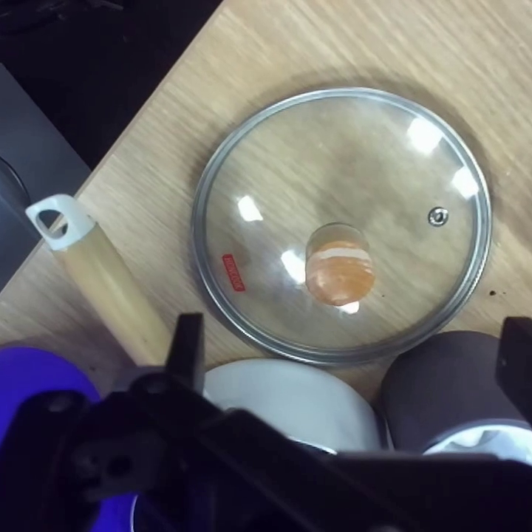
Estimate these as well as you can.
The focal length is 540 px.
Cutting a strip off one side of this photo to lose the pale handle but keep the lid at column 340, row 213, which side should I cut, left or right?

Left.

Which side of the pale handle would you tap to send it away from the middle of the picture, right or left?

Right.

